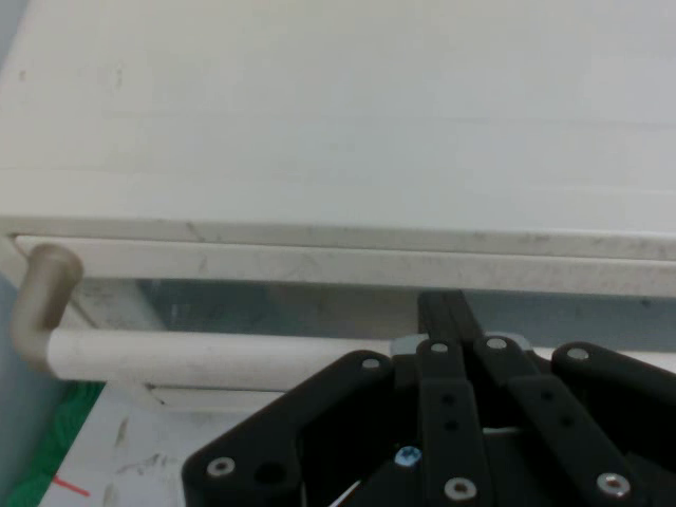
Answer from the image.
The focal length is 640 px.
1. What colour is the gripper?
Black
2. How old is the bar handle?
The photo can't show how old the handle is.
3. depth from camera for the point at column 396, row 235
25.5 centimetres
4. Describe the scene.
A black gripper reaches toward a pale horizontal bar handle on the front of a white, box-like object. The white surfaces have some scuffs and marks. Something green is visible at the lower left.
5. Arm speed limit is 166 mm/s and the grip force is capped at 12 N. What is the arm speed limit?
166 mm/s
